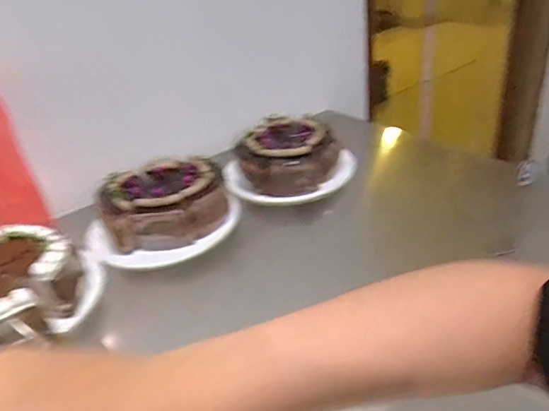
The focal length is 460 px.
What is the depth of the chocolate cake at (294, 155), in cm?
74.8
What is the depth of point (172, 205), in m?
0.63
